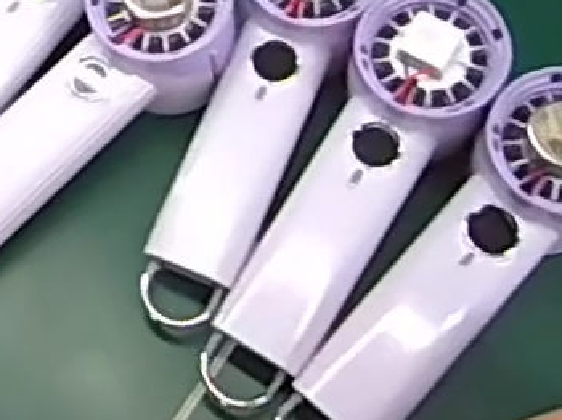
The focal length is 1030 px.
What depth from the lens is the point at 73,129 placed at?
0.45m

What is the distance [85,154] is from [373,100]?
5.03 inches

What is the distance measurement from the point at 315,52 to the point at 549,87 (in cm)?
9.8

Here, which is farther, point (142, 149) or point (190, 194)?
point (142, 149)

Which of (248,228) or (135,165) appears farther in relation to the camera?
(135,165)

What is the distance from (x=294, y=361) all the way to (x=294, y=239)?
0.172ft

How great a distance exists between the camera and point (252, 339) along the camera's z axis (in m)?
0.42

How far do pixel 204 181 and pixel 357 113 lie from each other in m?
0.07

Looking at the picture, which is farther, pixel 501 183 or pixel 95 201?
pixel 95 201

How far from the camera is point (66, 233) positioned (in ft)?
1.72

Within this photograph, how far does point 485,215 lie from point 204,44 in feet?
0.44

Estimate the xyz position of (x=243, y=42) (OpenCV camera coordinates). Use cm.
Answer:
(-1.7, -7.6, 46.2)

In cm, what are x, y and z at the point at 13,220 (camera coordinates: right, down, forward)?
(-11.6, 0.5, 43.8)

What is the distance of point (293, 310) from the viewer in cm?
42.9

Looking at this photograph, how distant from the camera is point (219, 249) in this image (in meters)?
0.44

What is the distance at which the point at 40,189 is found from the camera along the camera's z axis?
444 millimetres

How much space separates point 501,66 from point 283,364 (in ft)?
0.50

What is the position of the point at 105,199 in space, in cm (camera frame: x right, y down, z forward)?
(-8.8, -0.5, 51.2)

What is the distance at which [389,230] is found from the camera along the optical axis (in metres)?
0.44

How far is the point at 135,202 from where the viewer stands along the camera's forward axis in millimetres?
514

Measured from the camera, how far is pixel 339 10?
0.45 metres
